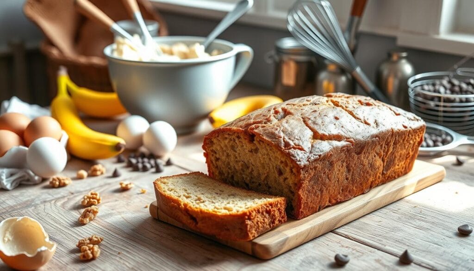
As the crow flies, the banana bunch at (x=78, y=129) to the banana bread loaf at (x=314, y=150) is 37.3 centimeters.
Between the metal canister at (x=293, y=69) and the mashed banana in bowl at (x=166, y=49), the distance is 20.2 centimeters.
Between the bread slice at (x=218, y=206) and the dark chocolate chip pile at (x=143, y=162), the distance is 24.1 centimeters.
Seen from the camera, of the metal canister at (x=293, y=69) and the bread slice the further one is the metal canister.
Seen from the camera, pixel (x=377, y=229) lies at a depth of 92.2 centimeters.
When the banana bunch at (x=78, y=129) and the banana bread loaf at (x=314, y=150) are compared by camera distance, the farther is the banana bunch.
The dark chocolate chip pile at (x=143, y=162) has a depth from the camera of 110.5 centimeters.
